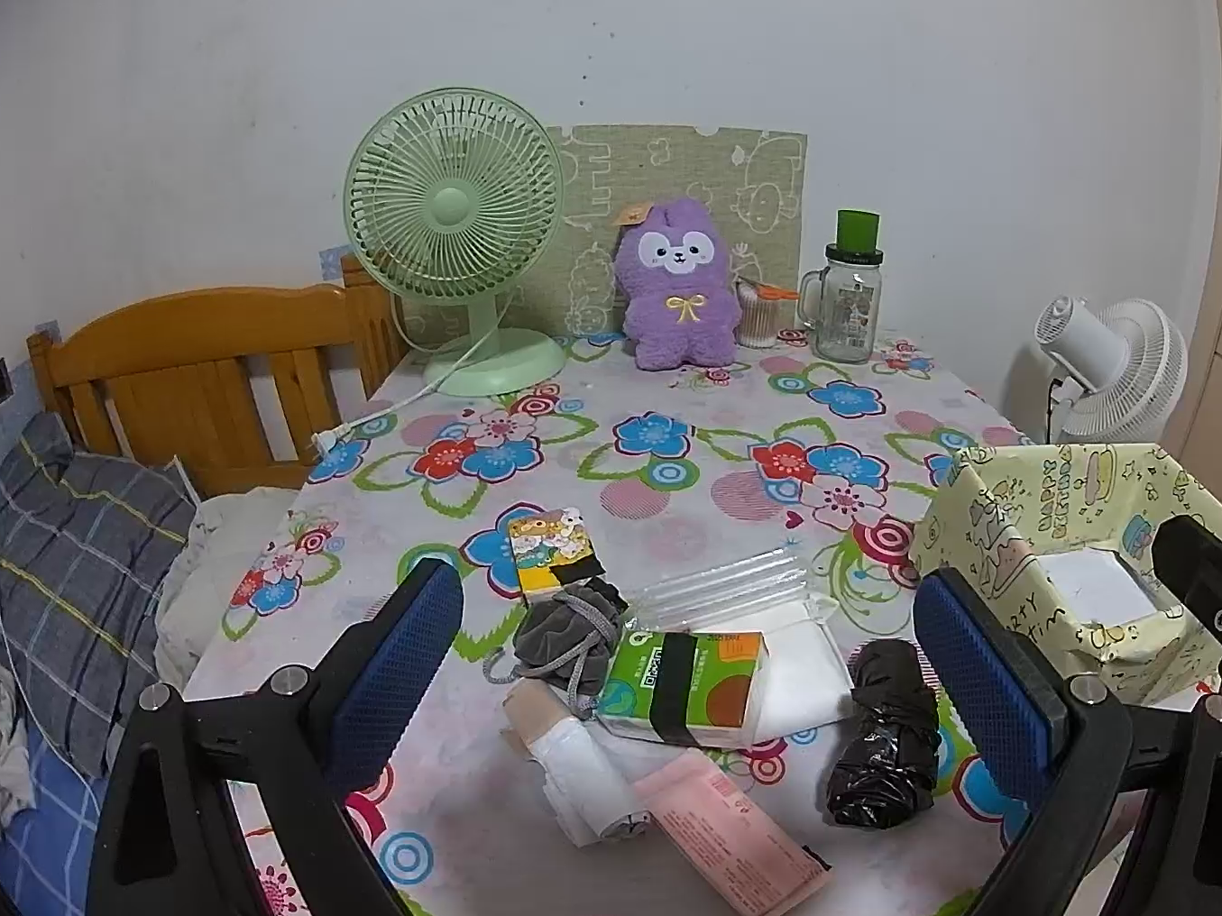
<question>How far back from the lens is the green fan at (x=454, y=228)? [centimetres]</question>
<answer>46.6 cm.</answer>
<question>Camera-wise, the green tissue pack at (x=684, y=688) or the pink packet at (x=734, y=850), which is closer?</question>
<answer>The pink packet.</answer>
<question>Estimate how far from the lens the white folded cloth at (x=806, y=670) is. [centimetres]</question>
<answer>25.5 cm.</answer>
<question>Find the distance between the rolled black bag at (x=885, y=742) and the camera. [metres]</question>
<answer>0.204 m.</answer>
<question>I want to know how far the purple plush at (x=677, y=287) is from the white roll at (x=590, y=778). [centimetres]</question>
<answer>53.3 cm.</answer>
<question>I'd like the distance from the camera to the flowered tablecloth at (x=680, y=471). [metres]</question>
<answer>0.464 m.</answer>
